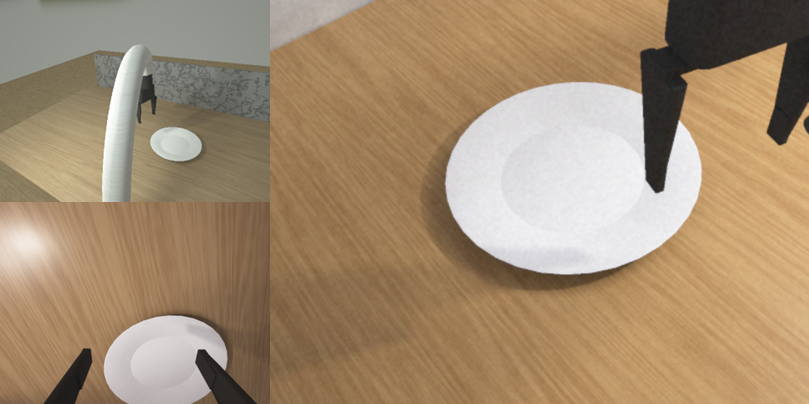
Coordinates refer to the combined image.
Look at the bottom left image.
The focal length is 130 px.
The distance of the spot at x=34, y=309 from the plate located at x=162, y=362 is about 0.262 m.
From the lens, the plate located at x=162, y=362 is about 0.281 m away.
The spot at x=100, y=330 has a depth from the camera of 0.255 m.
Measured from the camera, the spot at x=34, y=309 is 0.237 m away.
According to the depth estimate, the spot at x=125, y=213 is 0.189 m from the camera.
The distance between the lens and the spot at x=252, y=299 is 0.239 m.
